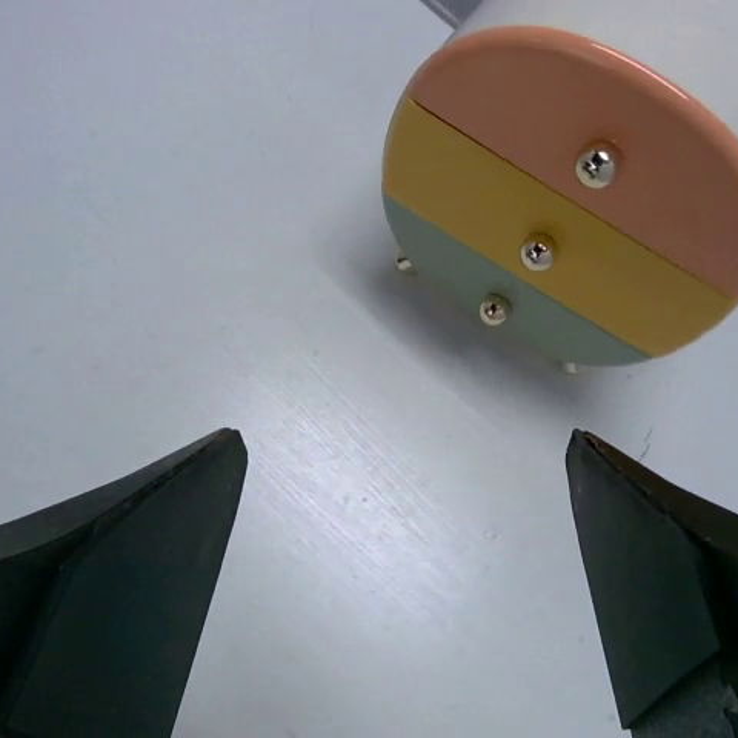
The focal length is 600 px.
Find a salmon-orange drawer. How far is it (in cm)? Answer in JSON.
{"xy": [554, 116], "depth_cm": 30.0}
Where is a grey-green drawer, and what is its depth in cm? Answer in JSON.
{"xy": [454, 269], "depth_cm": 42.7}
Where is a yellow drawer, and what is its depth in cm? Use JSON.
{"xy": [462, 192], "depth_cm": 36.5}
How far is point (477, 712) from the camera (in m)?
0.385
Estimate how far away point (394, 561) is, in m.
0.409
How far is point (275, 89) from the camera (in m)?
0.540
